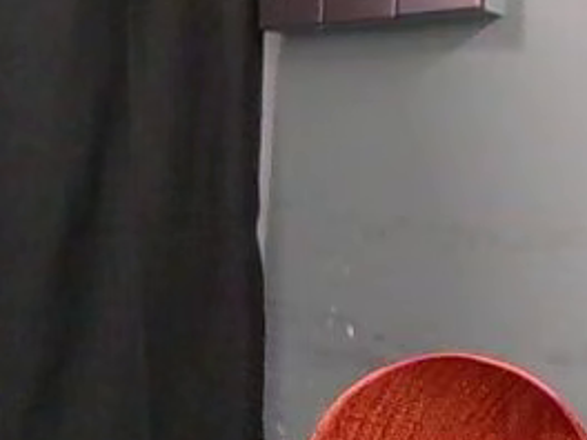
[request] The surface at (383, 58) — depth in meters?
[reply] 0.822 m.
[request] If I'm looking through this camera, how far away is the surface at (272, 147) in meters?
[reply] 0.923 m.
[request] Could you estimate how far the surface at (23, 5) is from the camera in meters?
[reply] 0.802 m.
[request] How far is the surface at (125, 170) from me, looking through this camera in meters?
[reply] 0.863 m.
